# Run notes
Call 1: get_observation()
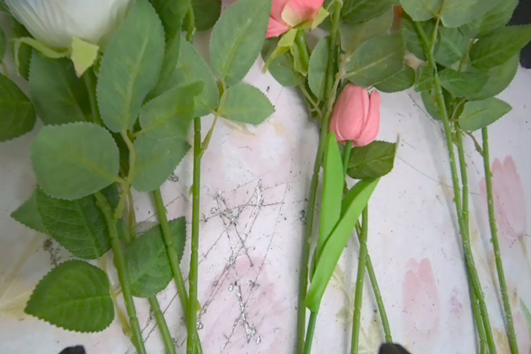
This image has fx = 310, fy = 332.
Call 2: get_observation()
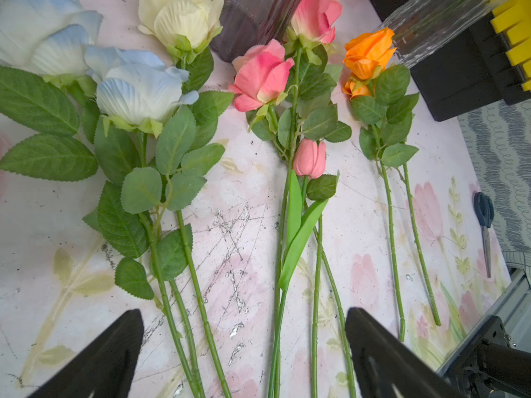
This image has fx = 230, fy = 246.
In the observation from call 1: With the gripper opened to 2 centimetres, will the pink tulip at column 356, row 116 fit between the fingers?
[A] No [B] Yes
A
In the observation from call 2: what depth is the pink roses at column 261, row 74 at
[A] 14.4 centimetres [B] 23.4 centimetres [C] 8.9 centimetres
B
